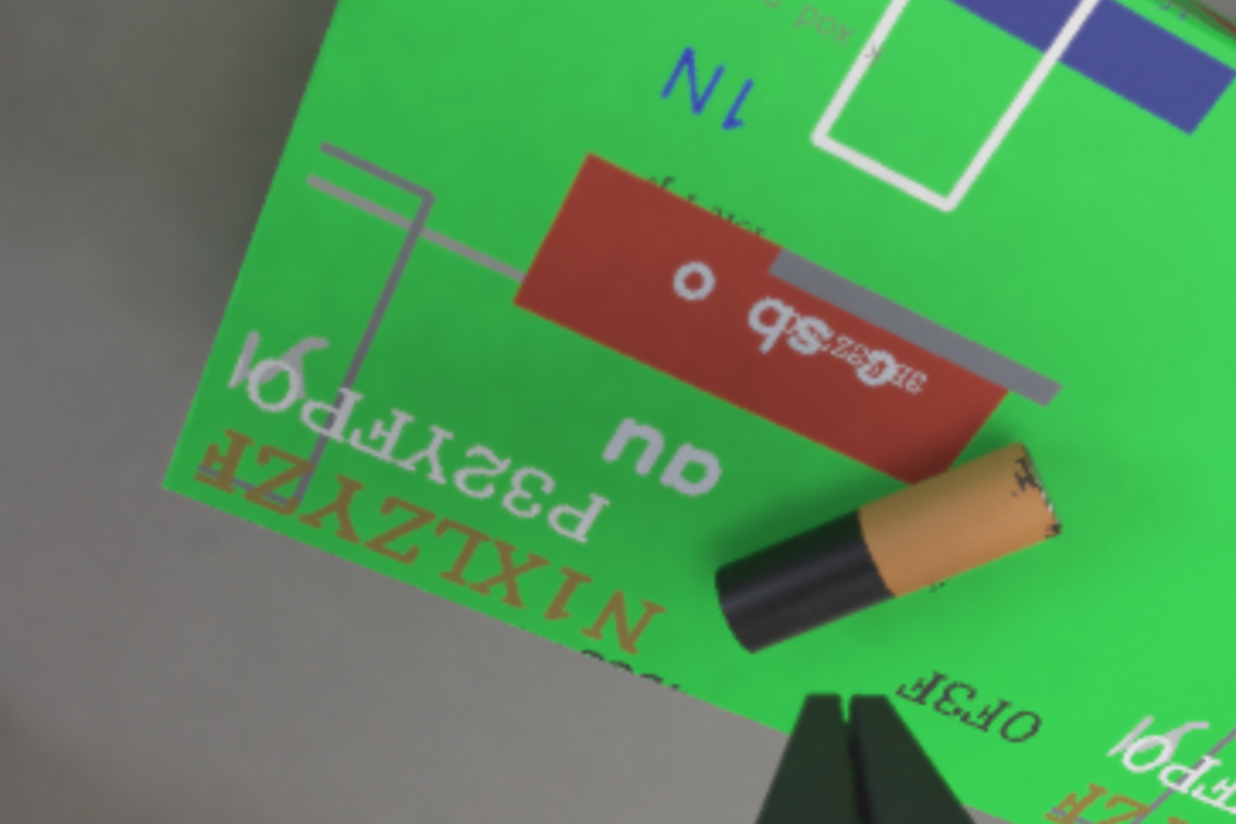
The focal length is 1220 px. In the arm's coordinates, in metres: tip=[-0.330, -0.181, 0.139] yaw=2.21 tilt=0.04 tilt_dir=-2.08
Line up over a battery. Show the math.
Battery: at (886, 549)
Going straight down, the gripper lands at: (808, 429)
Offset right in the picture ≈ 0.012 m
Offset up in the picture ≈ -0.011 m
Picture right, in the arm's axes = (cos(yaw), sin(yaw)) = (cos(2.21), sin(2.21)) = (-0.597, 0.803)
Picture up, in the arm's axes = (-sin(yaw), cos(yaw)) = (-0.803, -0.597)
Move = offset right × picture right + offset up × picture up = 0.012 × (-0.597, 0.803) + (-0.011) × (-0.803, -0.597) = (0.002, 0.016) m
Target = tip + move = (-0.330, -0.181) + (0.002, 0.016) = (-0.328, -0.165) m
Length of the move = √(0.002² + 0.016²) = 0.016 m
Lined up before moving (within 0.02 m)? 0.016 < 0.02, so yes
